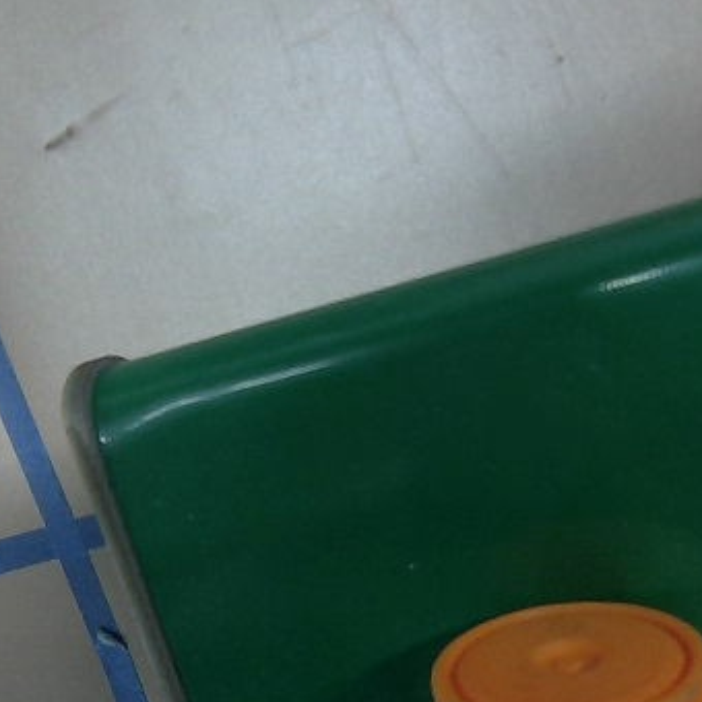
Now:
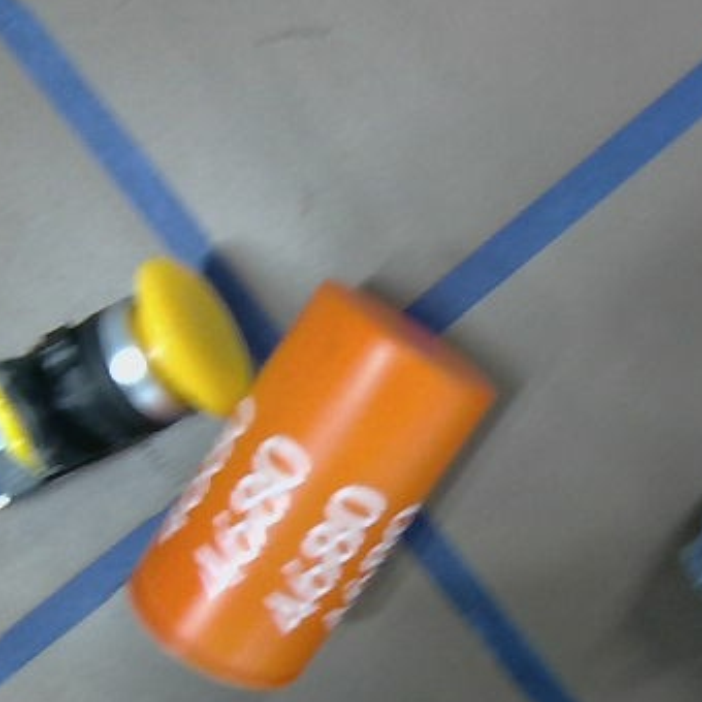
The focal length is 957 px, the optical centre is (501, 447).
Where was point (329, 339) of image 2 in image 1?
out of view
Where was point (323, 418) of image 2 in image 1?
out of view
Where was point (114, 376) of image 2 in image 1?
out of view
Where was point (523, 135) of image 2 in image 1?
out of view
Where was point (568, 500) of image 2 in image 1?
out of view
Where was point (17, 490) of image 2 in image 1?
out of view
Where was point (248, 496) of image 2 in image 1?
out of view
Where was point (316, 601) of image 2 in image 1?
out of view
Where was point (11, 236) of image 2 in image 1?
out of view
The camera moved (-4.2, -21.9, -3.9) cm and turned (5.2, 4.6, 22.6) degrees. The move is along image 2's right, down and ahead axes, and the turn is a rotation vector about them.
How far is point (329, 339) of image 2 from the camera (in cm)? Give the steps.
Match in image 1: out of view, so can't triangulate
Depth ≈ 19.6 cm
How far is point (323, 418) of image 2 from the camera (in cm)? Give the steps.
Match in image 1: out of view, so can't triangulate
Depth ≈ 19.6 cm
